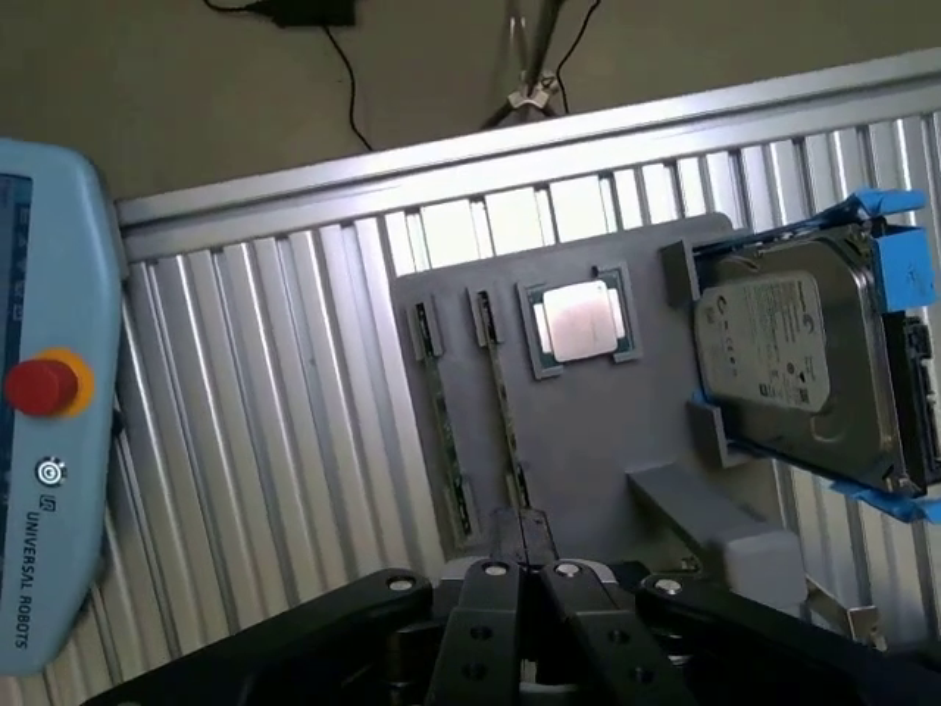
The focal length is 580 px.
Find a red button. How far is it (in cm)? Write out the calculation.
Position in the image: (40, 389)
Edges: (40, 359), (40, 415)
Size in the image = 415 - 359 = 56 px
Real size ~ 2.8 cm
Distance = focal length * real size / size in the image = 580 * 2.8 / 56 = 29.0 cm
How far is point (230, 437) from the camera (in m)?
0.352
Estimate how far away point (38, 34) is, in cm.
113.1
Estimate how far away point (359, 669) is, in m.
0.096
